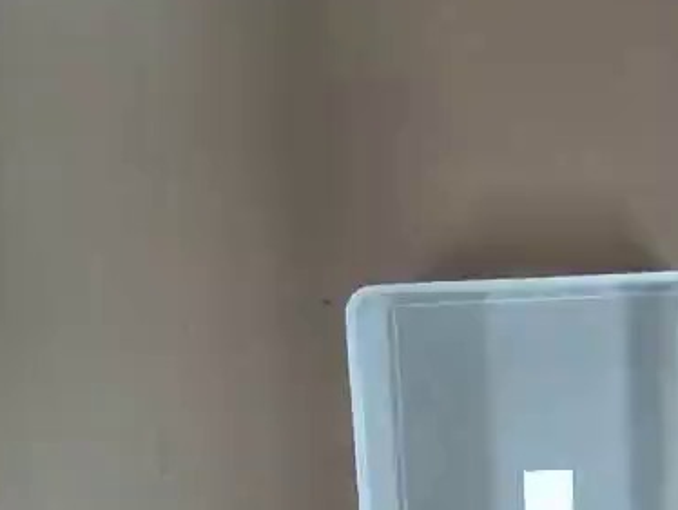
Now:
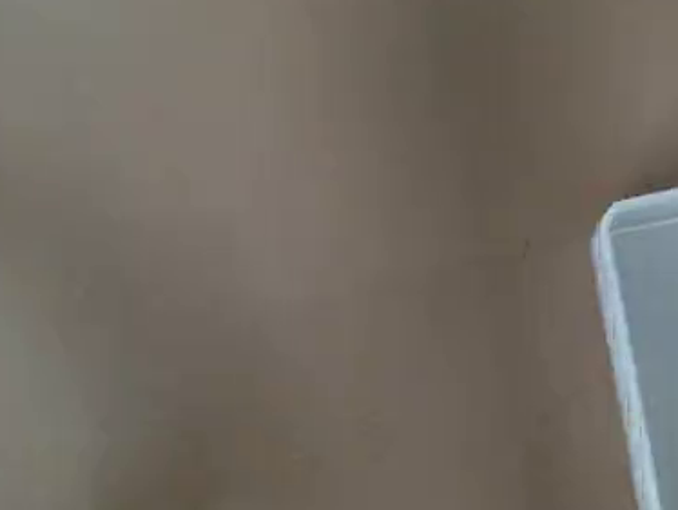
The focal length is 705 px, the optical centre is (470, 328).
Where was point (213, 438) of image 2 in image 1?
[9, 436]
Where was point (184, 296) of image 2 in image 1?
[1, 300]
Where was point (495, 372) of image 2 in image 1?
[282, 417]
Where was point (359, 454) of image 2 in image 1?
[145, 473]
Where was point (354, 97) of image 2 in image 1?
[186, 142]
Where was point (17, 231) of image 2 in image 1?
out of view
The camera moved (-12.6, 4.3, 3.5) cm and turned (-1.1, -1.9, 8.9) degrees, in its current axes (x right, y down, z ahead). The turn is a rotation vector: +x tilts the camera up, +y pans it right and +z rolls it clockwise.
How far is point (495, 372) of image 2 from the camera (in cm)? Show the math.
Match in image 1: (282, 417)
Lens distortion: small
Without the rotation = (282, 417) rotated by (1.1, 1.9, -8.9) degrees = (322, 429)
Disparity in x = 322 - 495 = -173 px
Pixels from centre = 322 - 470 = -148 px
Depth = (focal length * move right - pixels from centre * move ahead) / disparity = (705 * (-12.6) - (-148) * 3.5) / (-173) = (-8883 - (-518)) / (-173) = -8365 / (-173) = 48.4 cm
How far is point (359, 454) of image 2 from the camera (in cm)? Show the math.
Match in image 1: (145, 473)
Lens distortion: small
Without the rotation = (145, 473) rotated by (1.1, 1.9, -8.9) degrees = (199, 503)
Disparity in x = 199 - 359 = -160 px
Pixels from centre = 199 - 470 = -271 px
Depth = (focal length * move right - pixels from centre * move ahead) / disparity = (705 * (-12.6) - (-271) * 3.5) / (-160) = (-8883 - (-948.5)) / (-160) = -7934.5 / (-160) = 49.6 cm
